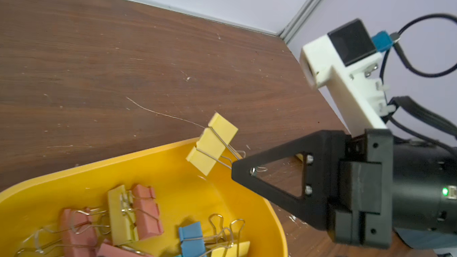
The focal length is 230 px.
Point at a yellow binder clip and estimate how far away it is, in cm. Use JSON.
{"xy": [212, 143], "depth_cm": 22.1}
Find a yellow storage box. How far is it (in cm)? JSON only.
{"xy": [36, 203], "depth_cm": 17.7}
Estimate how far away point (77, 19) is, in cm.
36.3
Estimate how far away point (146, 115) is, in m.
0.328
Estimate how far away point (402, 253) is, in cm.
44.1
